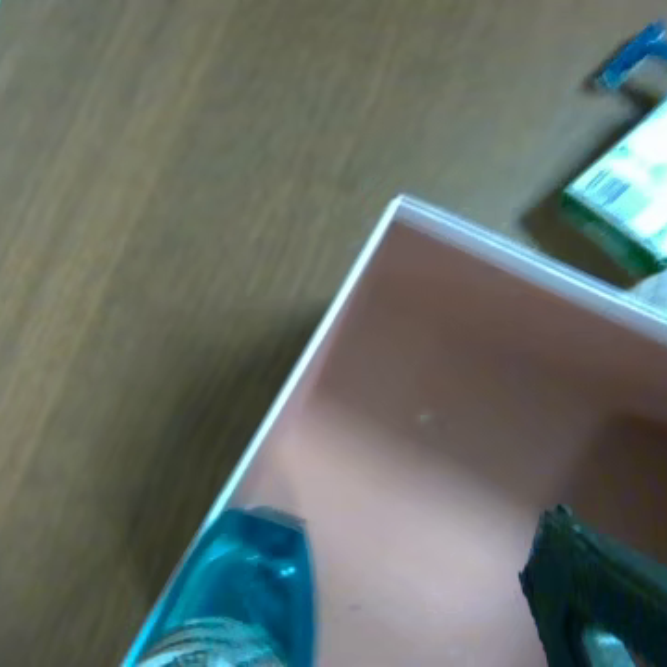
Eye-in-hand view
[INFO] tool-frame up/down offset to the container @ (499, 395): down 7.4 cm
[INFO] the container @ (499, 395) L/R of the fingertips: right
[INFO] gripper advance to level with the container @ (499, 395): 16.4 cm
